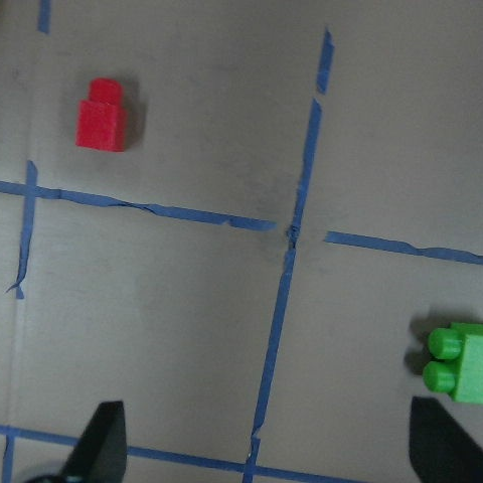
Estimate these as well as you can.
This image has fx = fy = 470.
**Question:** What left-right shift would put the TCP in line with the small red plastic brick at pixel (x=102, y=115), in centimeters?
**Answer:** 11.5 cm left, approximately.

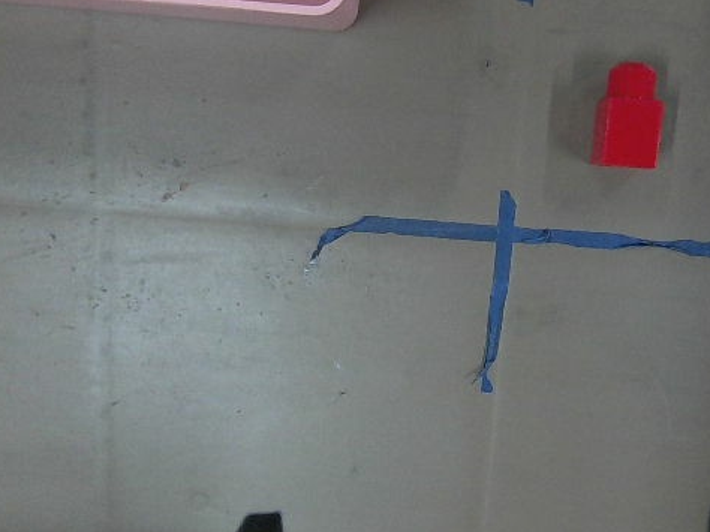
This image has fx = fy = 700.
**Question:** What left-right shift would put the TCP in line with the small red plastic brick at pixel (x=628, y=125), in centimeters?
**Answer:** 9.1 cm right, approximately.

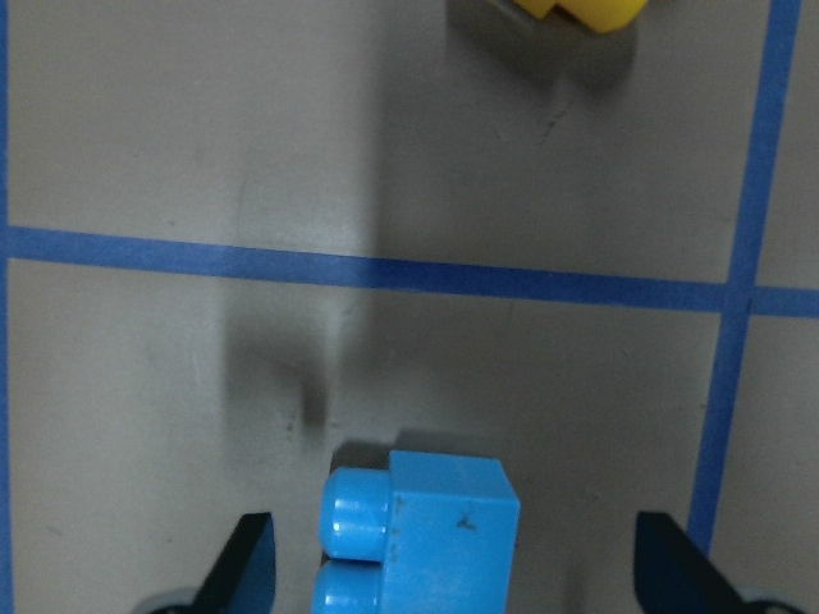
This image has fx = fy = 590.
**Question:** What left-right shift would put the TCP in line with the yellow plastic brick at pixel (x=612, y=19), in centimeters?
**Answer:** 4.2 cm right, approximately.

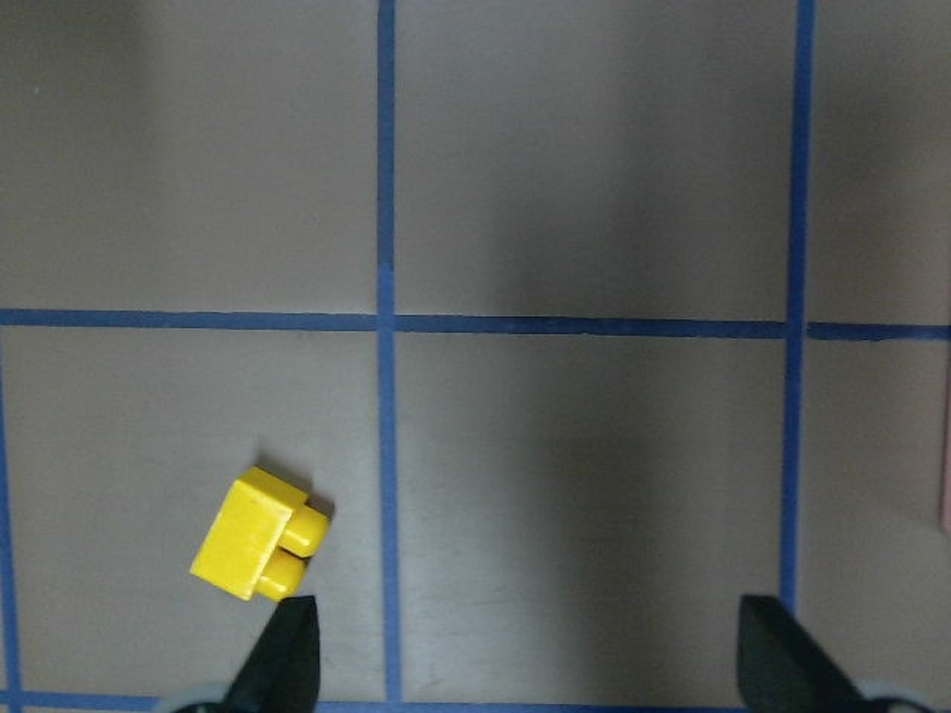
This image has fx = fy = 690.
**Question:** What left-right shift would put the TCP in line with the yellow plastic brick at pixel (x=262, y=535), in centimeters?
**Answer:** 13.6 cm left, approximately.

